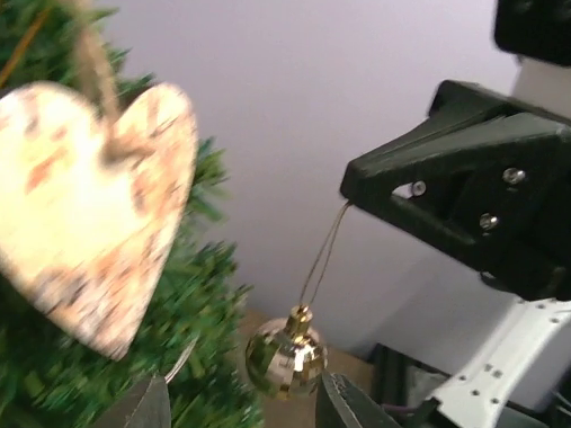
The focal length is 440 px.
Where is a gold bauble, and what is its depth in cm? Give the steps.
Pixel: (285, 350)
Opposite edges: (270, 319), (300, 396)
Apparent size = √((300 − 270)² + (396 − 319)²) = 83 px
Actual size ≈ 3.7 cm
Depth = focal length × actual size / apparent size = 440 × 3.7 / 83 = 19.6 cm
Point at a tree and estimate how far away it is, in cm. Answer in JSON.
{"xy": [52, 386], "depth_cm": 14.4}
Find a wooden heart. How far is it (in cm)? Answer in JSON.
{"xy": [77, 226], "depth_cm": 10.6}
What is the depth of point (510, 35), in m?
0.179
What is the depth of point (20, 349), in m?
0.140
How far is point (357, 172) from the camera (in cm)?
16.4
